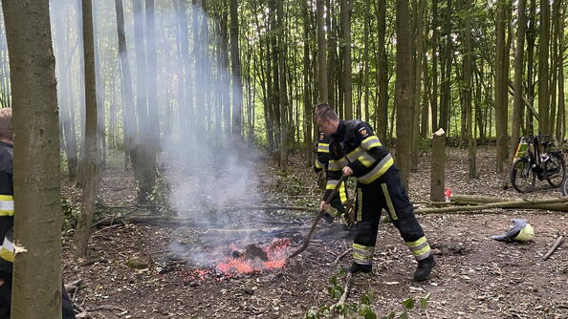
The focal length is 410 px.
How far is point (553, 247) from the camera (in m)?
4.953
